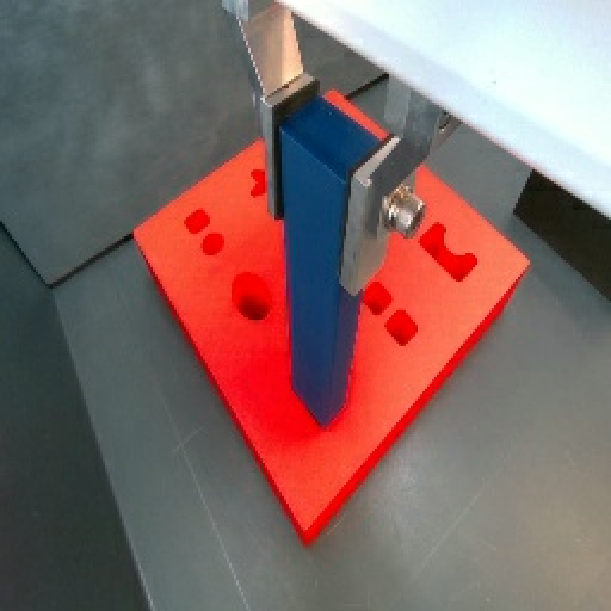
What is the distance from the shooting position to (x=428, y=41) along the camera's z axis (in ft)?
0.23

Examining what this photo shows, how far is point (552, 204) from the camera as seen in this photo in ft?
1.11

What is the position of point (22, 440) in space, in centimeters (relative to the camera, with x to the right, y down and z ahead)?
(-16.8, 6.1, 22.6)

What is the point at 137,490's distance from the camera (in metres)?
0.27

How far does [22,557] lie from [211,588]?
0.361 feet

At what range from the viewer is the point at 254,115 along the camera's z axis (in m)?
0.41

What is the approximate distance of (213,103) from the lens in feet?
1.28

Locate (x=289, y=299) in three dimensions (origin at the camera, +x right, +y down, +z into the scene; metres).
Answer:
(-0.004, -0.003, 0.192)

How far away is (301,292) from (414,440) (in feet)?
0.52

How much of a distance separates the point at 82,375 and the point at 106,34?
0.776ft

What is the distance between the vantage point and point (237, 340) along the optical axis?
0.874 ft

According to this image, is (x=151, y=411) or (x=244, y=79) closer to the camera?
(x=151, y=411)

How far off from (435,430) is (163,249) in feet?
0.79

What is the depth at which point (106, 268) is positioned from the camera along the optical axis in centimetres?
36.3

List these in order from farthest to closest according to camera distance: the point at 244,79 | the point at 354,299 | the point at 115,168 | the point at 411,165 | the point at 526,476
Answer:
the point at 244,79 > the point at 115,168 > the point at 526,476 > the point at 354,299 > the point at 411,165

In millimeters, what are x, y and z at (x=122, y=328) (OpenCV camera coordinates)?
(-157, 13, 333)

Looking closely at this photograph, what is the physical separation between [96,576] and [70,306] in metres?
0.20

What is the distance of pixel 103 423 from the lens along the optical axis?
0.973ft

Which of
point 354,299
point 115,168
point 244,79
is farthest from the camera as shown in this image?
point 244,79

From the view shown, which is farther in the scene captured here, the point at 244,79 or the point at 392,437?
the point at 244,79

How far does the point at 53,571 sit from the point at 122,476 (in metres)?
0.08

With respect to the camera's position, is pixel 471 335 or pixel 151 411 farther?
pixel 151 411

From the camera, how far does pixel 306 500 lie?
22.0 cm
